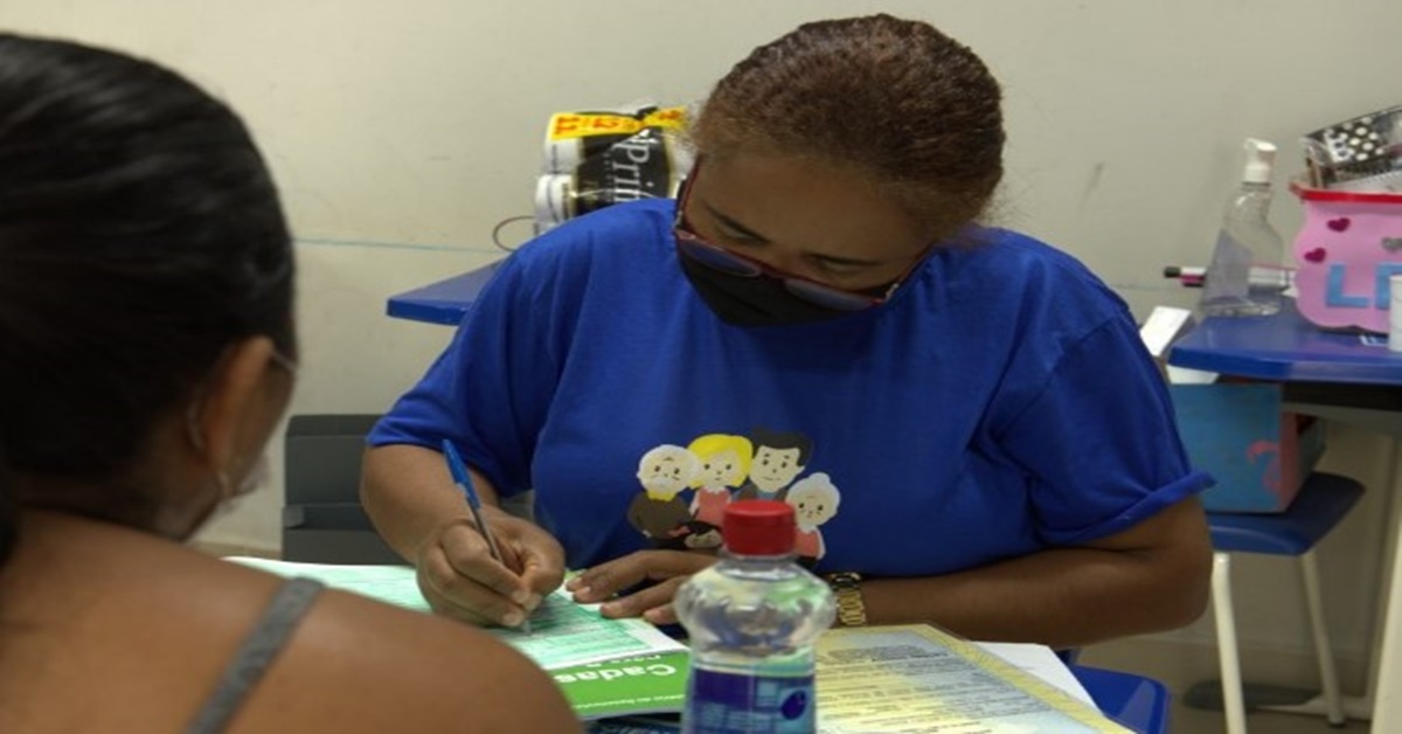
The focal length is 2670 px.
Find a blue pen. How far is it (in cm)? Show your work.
Position in the image: (472, 503)
Endpoints: (444, 438), (528, 634)
Span in pixels = √((528 - 444)² + (634 - 438)²) = 213 px
True span ≈ 12.9 cm
Depth = focal length · true span / span in pixels = 2670 · 12.9 / 213 = 161.7 cm
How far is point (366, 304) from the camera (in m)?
3.09
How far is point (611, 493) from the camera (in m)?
1.69
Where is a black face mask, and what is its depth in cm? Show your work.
Position in the image: (755, 298)
Endpoints: (681, 271), (860, 312)
Span in pixels = √((860 - 681)² + (312 - 271)²) = 184 px
True span ≈ 11.4 cm
Depth = focal length · true span / span in pixels = 2670 · 11.4 / 184 = 165.4 cm
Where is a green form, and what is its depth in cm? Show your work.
Position in the image: (549, 620)
Endpoints: (234, 556), (685, 649)
Span in pixels = √((685 - 234)² + (649 - 556)²) = 460 px
True span ≈ 27.0 cm
Depth = focal length · true span / span in pixels = 2670 · 27.0 / 460 = 156.7 cm
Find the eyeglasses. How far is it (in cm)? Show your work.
Position in the image: (758, 267)
Endpoints: (672, 228), (885, 300)
Span in pixels = √((885 - 672)² + (300 - 228)²) = 225 px
True span ≈ 13.9 cm
Depth = focal length · true span / span in pixels = 2670 · 13.9 / 225 = 164.9 cm
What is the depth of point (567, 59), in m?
2.90
